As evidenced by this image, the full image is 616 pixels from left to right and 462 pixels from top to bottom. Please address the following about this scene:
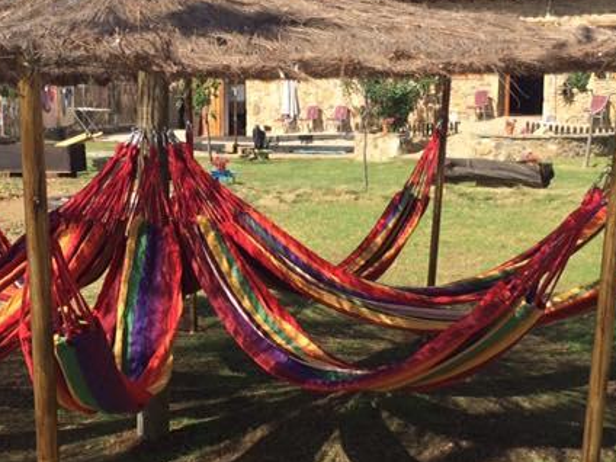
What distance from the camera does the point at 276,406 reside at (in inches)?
165

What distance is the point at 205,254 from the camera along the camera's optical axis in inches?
133

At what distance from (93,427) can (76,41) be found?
7.20 feet

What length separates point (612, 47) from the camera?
2.48 m

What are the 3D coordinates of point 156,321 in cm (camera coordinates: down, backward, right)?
(31, -328, -52)

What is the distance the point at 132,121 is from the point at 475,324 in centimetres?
183

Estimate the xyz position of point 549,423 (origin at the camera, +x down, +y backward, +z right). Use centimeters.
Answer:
(82, -403, 103)

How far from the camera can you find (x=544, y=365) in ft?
15.8

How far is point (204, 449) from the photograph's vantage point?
12.5 feet

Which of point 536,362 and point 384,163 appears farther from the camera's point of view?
point 384,163

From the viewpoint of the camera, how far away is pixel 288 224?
9136mm

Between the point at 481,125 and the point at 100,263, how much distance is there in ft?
41.5

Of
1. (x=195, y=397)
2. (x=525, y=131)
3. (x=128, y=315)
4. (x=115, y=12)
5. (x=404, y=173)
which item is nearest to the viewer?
(x=115, y=12)

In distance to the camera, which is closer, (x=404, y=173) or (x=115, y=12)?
(x=115, y=12)

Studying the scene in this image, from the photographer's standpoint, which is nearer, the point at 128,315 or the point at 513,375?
the point at 128,315

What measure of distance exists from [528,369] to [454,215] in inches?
191

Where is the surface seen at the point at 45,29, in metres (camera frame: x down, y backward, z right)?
(-0.50, -2.37, -0.65)

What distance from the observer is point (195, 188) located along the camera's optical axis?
11.7 ft

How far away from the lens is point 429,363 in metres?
2.66

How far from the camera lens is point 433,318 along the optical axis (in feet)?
10.8

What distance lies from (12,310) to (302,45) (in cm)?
138

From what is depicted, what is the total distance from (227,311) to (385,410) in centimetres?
127

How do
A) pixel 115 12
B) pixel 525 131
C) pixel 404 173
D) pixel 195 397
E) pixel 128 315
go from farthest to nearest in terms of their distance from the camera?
pixel 525 131, pixel 404 173, pixel 195 397, pixel 128 315, pixel 115 12
